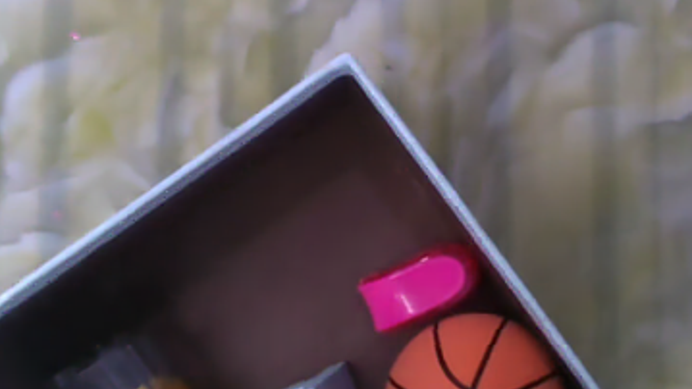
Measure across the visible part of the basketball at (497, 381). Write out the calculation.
Actual size ≈ 5.3 cm
Opposite edges: (390, 381), (561, 381)
Size in the image = 561 - 390 = 171 px
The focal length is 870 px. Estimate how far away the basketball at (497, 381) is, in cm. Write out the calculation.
Distance from the camera = focal length × actual size / size in the image = 870 × 5.3 / 171 = 27.0 cm
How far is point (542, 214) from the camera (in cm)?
31.8
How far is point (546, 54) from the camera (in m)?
0.322
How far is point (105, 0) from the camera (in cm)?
31.1
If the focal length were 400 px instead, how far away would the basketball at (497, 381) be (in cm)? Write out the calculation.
Distance from the camera = focal length × actual size / size in the image = 400 × 5.3 / 171 = 12.4 cm
